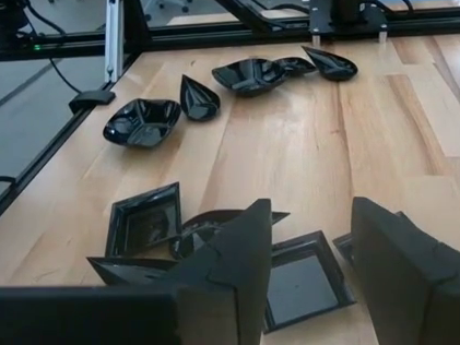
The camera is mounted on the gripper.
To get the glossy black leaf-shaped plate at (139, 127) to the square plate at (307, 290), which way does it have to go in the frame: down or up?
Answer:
down
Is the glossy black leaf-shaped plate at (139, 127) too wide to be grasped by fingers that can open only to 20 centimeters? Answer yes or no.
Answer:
No.
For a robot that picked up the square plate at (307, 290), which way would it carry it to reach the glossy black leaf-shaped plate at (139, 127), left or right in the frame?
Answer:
left
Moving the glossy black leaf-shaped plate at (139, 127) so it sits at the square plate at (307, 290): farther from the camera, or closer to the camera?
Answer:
closer
